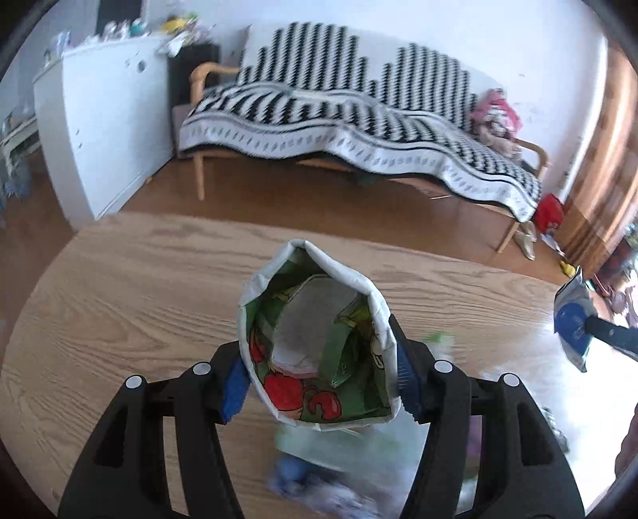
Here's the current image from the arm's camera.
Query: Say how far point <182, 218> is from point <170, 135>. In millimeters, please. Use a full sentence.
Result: The distance from point <182, 218> to point <170, 135> is 1402 millimeters.
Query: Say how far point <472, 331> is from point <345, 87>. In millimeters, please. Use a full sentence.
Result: The distance from point <472, 331> to point <345, 87> is 1281 millimeters.
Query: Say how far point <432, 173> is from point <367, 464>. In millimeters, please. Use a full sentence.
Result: The distance from point <432, 173> to point <367, 464> is 946 millimeters.
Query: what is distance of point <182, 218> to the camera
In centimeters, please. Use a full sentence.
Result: Seen from the camera, point <182, 218> lies at a depth of 32.3 centimeters.
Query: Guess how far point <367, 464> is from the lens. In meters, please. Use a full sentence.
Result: The depth of point <367, 464> is 0.125 meters.
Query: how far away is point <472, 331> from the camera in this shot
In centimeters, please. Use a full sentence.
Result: The depth of point <472, 331> is 25.8 centimeters.
